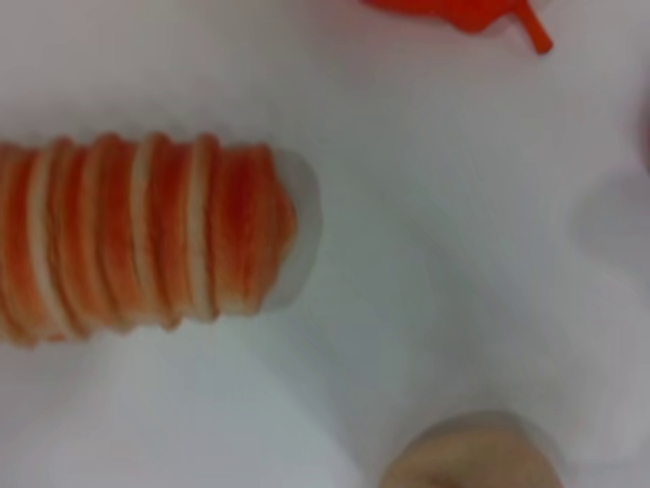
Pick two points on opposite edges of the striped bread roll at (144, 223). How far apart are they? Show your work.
Physical size ≈ 5.5 cm
Opposite edges: (138, 141), (153, 323)
Apparent size = √((153 - 138)² + (323 - 141)²) = 183 px
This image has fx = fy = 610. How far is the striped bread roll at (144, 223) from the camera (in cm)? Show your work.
Depth = focal length × physical size / apparent size = 610 × 5.5 / 183 = 18.3 cm
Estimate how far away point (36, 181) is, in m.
0.179
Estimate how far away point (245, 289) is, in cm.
18.1
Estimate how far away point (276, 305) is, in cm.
20.8
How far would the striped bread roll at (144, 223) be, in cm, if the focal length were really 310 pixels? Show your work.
Depth = focal length × physical size / apparent size = 310 × 5.5 / 183 = 9.3 cm
